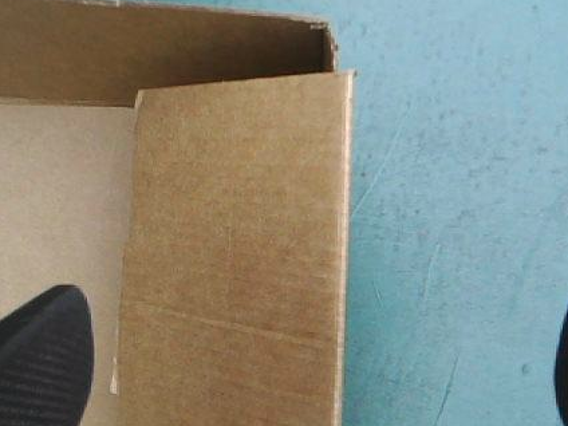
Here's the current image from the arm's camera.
Measured in 3D, the distance from point [370, 67] to point [379, 271] is 99mm.
The camera sees point [379, 271] at a depth of 315mm.
Comparing how far point [370, 67] and point [263, 286] are from the camera, the farther is point [370, 67].
The camera is separated from point [283, 299] by 201mm.
Point [184, 401] lies at roughly 226mm from the camera.
The estimated depth of point [326, 375] from the camera is 191mm.
The distance between the lens and point [215, 377] is 218mm.
